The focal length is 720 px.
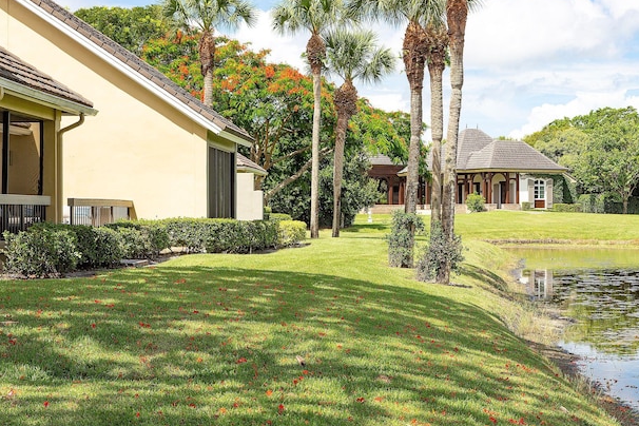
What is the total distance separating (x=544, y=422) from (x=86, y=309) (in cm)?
576

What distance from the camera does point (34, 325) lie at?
27.3 ft

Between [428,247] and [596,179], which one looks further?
[596,179]

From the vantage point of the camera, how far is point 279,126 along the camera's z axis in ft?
132

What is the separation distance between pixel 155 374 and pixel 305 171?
38.8 m

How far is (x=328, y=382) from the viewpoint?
7.27 metres

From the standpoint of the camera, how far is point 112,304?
9.89 meters

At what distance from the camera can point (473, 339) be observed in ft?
37.1

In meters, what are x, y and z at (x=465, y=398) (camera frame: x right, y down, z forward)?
(1.51, 1.91, 7.46)

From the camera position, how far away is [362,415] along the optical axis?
640 centimetres

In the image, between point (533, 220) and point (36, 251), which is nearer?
point (36, 251)

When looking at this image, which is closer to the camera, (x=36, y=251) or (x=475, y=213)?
(x=36, y=251)

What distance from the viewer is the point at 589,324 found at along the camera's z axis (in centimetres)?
1769

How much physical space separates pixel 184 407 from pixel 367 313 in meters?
5.74

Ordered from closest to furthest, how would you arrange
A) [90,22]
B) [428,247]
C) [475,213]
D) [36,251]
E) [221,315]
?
[221,315], [36,251], [428,247], [90,22], [475,213]

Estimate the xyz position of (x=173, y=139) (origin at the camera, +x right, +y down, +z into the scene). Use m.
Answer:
(-4.26, -2.14, 20.99)

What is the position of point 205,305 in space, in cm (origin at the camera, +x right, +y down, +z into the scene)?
(-166, 134, 1047)

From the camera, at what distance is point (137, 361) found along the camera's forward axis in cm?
743

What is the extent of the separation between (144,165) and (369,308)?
439 inches

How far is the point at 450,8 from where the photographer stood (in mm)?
18654

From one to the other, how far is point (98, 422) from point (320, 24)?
1199 inches

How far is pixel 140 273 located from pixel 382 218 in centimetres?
4769

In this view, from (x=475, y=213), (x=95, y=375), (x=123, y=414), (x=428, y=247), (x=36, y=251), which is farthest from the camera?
(x=475, y=213)
